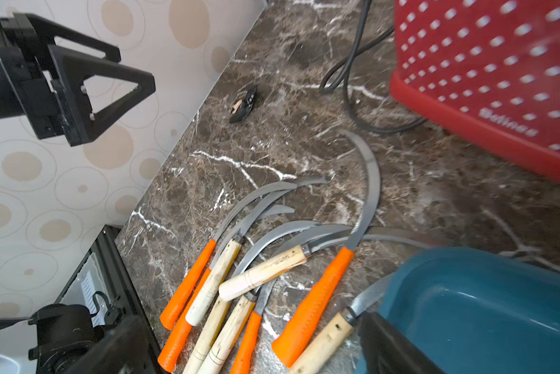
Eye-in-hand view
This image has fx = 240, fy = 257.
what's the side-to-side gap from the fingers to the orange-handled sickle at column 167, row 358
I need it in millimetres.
left: 131 mm
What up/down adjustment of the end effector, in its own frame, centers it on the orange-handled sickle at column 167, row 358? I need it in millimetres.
down: 282 mm
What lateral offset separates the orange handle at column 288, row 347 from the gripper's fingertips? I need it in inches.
right: 1.6 in
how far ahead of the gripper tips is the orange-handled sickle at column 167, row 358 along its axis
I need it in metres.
0.152 m
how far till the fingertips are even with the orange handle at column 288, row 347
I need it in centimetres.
11.3 cm
